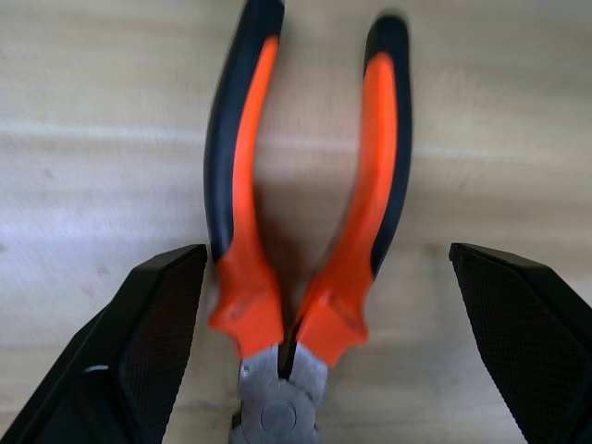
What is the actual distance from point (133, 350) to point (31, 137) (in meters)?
0.07

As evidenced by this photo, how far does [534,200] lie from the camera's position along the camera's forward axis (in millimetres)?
124

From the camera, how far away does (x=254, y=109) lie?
0.299ft

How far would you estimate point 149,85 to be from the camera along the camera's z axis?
10.4 centimetres

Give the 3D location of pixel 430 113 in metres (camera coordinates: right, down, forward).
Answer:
(0.045, -0.034, 0.118)

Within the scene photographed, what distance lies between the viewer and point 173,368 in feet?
0.24

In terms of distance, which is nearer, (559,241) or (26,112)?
(26,112)

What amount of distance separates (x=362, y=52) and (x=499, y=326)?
8.7cm

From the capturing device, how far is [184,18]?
0.11m

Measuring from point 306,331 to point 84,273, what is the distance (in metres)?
0.06

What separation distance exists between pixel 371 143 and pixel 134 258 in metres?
0.07

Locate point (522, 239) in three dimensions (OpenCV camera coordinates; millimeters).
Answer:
(77, 7, 122)

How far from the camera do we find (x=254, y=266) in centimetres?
9.0

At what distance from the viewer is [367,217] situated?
0.316ft

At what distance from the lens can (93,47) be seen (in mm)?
103

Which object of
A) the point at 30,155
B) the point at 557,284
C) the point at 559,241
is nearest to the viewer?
the point at 557,284

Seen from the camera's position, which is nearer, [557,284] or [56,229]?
[557,284]

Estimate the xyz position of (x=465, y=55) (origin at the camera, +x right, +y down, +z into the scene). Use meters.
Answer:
(0.058, -0.055, 0.121)

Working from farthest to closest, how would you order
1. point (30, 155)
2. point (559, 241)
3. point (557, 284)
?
point (559, 241), point (30, 155), point (557, 284)

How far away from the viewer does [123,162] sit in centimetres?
10.2

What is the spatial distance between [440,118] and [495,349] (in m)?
0.07

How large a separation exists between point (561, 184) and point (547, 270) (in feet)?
0.22
